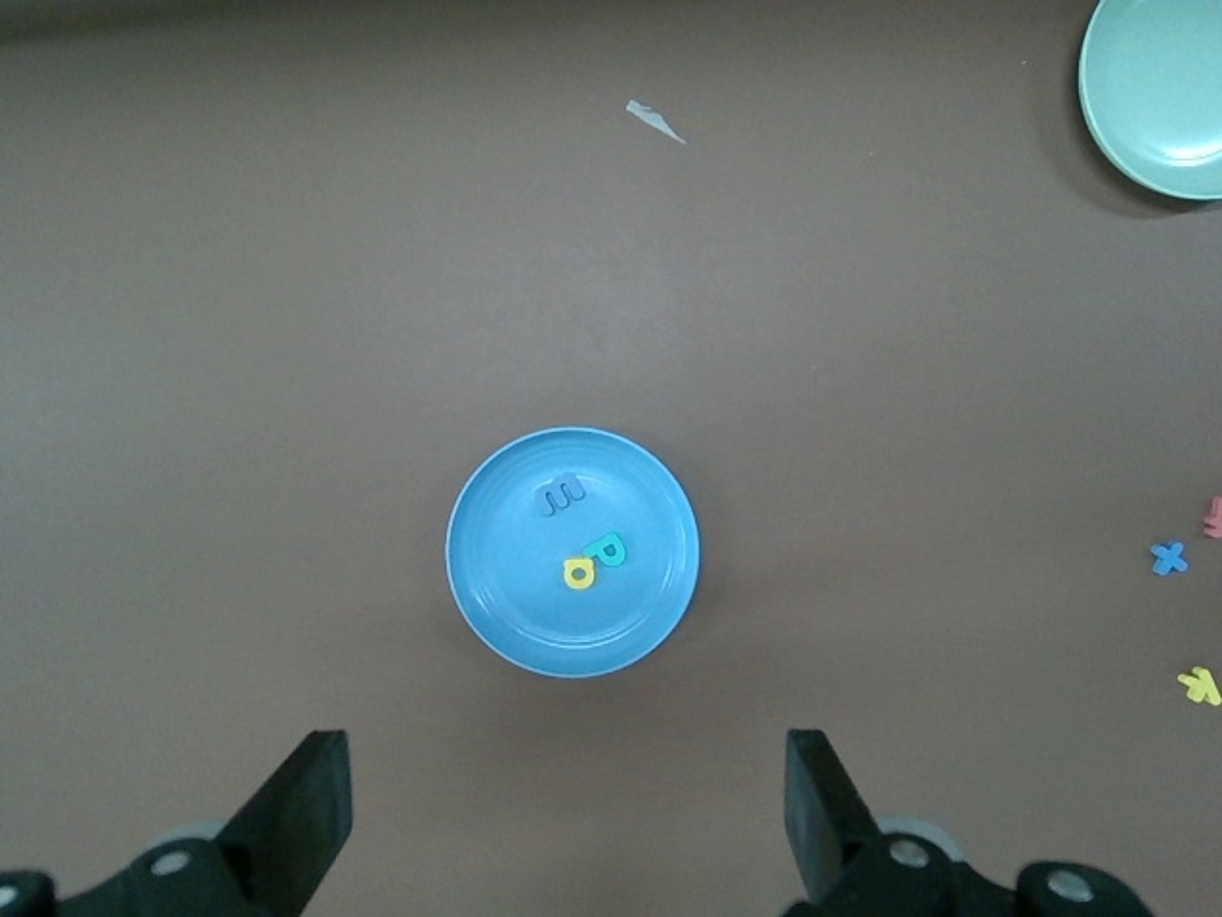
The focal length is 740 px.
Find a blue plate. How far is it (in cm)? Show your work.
Position in the image: (569, 539)
Edges: (447, 553), (697, 553)
Size in pixels = 697 - 447 = 250 px
Real size ≈ 19.5 cm
Depth = focal length * real size / size in pixels = 740 * 19.5 / 250 = 57.7 cm
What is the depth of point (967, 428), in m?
0.596
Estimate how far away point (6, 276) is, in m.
0.585
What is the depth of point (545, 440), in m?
0.580
